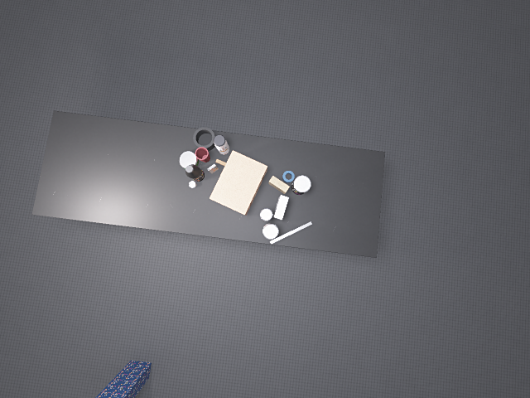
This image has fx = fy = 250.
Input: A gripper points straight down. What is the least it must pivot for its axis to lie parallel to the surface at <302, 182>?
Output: 90 deg
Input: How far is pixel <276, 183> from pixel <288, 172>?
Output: 100 mm
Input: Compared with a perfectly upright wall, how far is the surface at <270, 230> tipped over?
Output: 90 deg
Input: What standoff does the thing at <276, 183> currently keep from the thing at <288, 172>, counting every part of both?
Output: 19 mm
